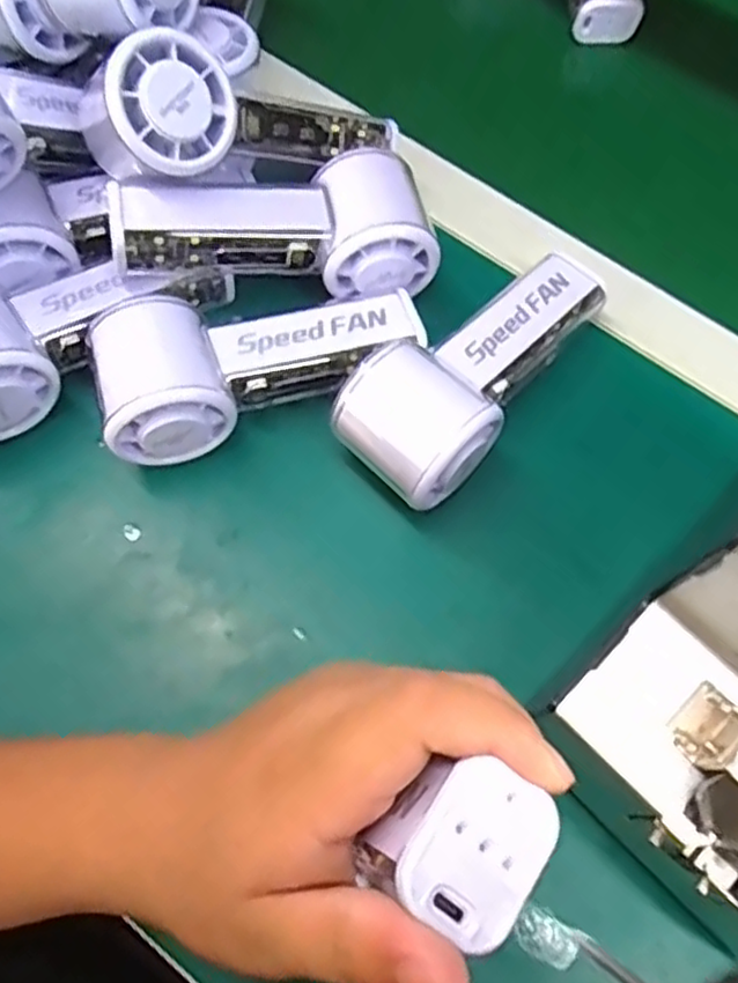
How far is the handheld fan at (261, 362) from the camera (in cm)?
35.9
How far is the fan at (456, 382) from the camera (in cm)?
36.0
